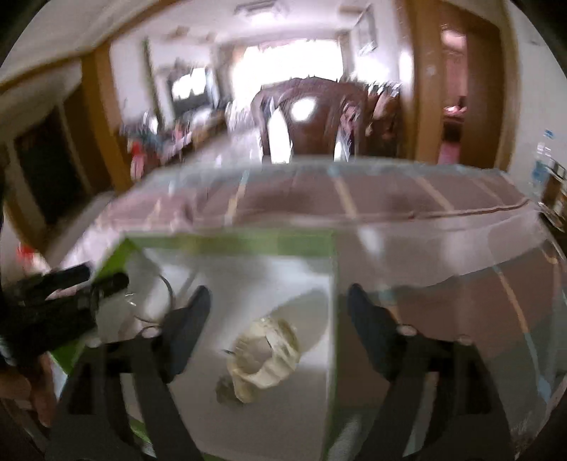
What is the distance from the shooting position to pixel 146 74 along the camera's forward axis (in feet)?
7.975

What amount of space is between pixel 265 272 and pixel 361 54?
477.5 centimetres

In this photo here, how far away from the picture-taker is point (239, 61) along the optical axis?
428.6 cm

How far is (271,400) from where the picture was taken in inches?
5.83

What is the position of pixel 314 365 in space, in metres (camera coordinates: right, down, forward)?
(0.031, 0.123, 0.171)

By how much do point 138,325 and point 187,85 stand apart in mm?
4816

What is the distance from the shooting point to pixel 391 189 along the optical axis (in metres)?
0.386

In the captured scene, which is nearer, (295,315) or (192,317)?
(192,317)

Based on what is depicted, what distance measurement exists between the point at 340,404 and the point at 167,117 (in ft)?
14.015

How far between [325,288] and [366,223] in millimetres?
136

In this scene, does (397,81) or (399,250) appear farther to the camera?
(397,81)

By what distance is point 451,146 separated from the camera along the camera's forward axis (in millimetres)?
2466

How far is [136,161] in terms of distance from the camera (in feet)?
7.812

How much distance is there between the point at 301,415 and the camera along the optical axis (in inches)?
5.26

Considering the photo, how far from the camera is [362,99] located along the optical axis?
2.150ft

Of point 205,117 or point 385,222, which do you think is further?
point 205,117

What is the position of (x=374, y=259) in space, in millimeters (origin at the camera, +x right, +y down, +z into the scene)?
(118, 36, 257)

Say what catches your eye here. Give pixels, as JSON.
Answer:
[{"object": "white bracelet", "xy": [264, 359]}]
